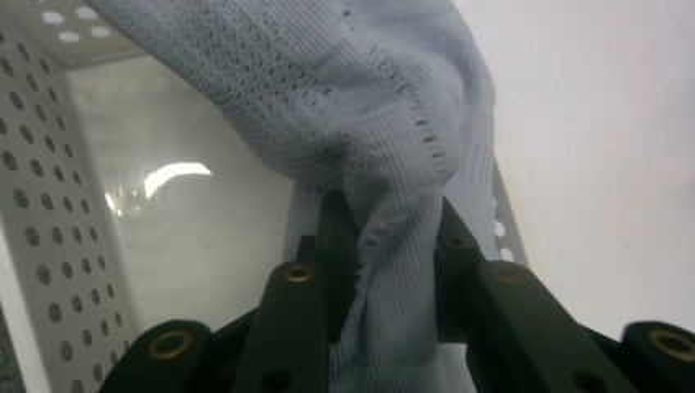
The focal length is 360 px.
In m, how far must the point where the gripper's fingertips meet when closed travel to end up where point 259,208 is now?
0.129

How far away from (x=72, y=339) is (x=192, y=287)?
0.073 m

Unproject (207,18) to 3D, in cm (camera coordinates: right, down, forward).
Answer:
(-3.5, -4.5, 8.9)

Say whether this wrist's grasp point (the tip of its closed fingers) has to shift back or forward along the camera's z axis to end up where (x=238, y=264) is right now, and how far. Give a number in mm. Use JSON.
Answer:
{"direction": "forward", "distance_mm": 105}

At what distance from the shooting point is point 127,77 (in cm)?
21.1

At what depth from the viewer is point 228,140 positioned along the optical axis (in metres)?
0.222

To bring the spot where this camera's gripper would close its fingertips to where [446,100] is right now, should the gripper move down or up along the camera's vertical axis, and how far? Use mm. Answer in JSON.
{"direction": "up", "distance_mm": 31}

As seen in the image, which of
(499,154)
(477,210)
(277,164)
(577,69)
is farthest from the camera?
(577,69)

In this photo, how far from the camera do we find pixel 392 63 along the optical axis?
0.291ft

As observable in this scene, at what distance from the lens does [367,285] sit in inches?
3.29

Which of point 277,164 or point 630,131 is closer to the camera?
point 277,164

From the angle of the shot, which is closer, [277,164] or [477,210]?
[277,164]

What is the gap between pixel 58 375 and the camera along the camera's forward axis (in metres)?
0.127

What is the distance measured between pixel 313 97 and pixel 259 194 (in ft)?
0.467

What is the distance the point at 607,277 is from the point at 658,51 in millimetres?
223

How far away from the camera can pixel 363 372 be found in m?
0.081

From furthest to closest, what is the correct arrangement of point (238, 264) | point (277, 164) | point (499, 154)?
point (238, 264), point (499, 154), point (277, 164)

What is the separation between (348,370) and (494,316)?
0.038 metres

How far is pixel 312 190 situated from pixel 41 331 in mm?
110

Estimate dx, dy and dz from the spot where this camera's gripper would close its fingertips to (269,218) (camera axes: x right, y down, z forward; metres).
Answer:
(-0.059, 0.008, 0.112)

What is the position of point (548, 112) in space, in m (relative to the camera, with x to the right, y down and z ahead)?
(0.169, -0.070, 0.295)

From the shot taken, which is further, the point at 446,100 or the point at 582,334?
the point at 446,100

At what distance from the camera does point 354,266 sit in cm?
8.2

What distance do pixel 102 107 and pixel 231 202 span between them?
0.302 feet

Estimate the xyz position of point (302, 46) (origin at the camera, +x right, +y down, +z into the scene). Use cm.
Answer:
(-1.1, -3.8, 8.9)

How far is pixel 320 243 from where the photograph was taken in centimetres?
8.0

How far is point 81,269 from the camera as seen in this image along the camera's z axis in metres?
0.159
